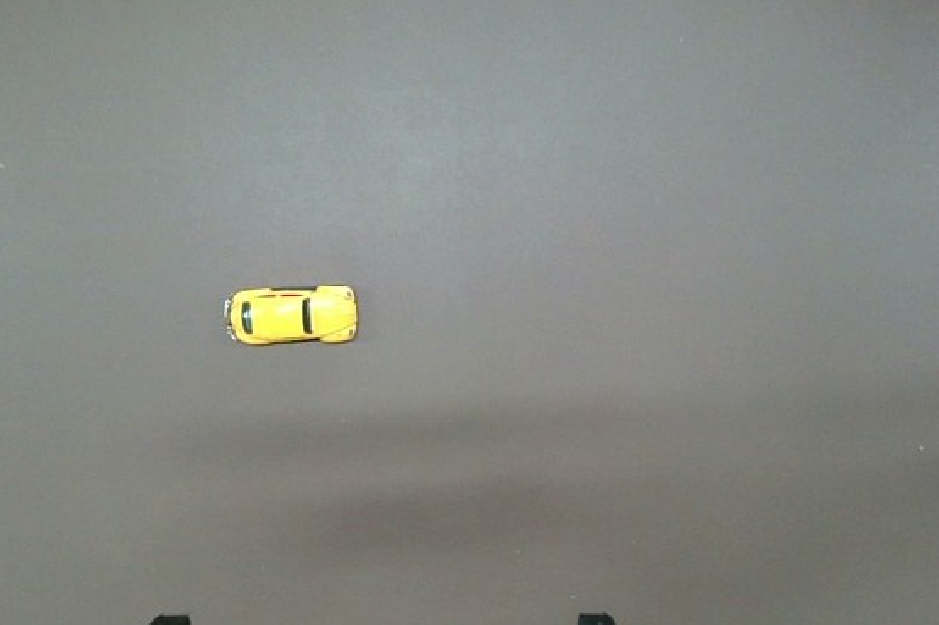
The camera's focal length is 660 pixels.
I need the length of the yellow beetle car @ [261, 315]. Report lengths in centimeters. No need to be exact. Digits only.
11

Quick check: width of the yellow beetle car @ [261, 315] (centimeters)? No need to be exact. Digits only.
4

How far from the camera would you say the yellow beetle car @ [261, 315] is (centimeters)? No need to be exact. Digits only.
54

